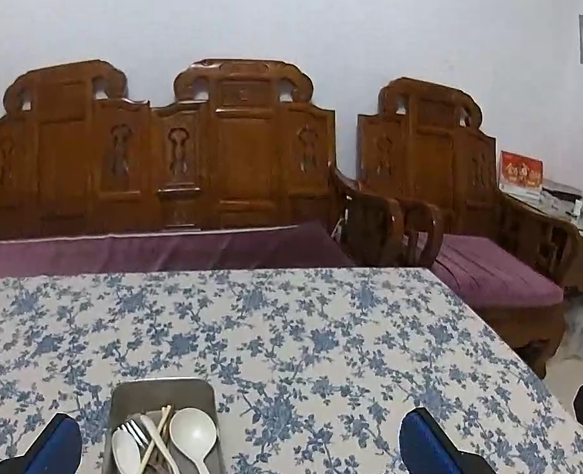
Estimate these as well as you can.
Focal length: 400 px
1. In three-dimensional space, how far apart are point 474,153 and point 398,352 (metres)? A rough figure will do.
My estimate is 1.37 metres.
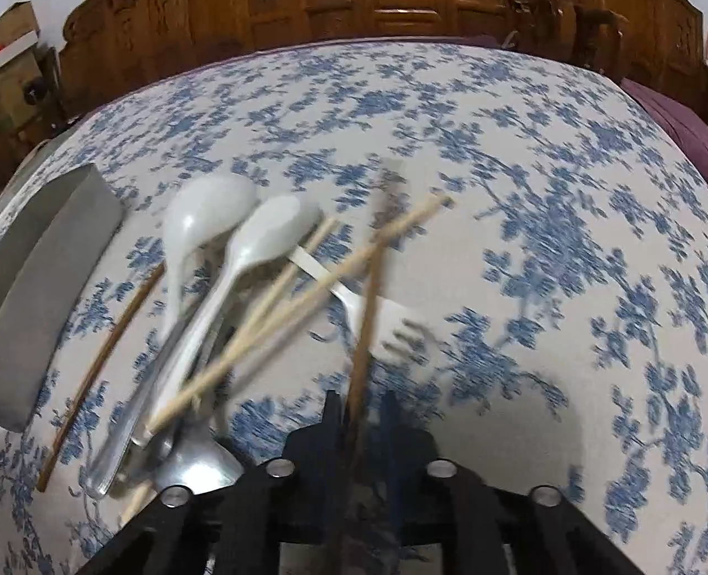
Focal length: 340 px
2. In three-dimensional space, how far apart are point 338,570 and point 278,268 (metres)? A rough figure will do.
My estimate is 0.14 metres.
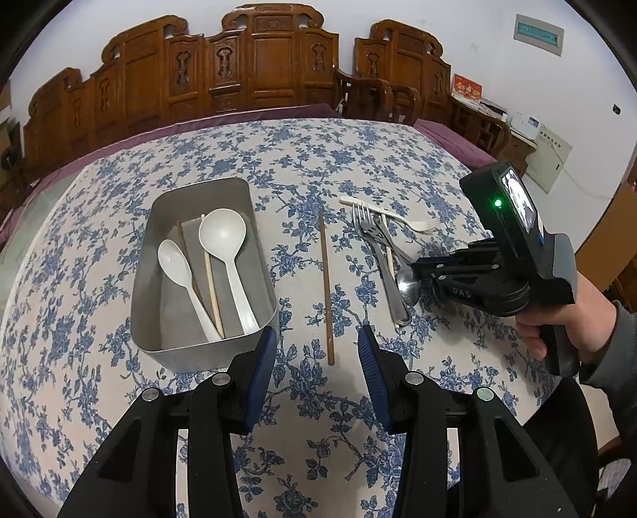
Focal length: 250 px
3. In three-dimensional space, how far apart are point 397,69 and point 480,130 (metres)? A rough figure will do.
My estimate is 0.61 metres.
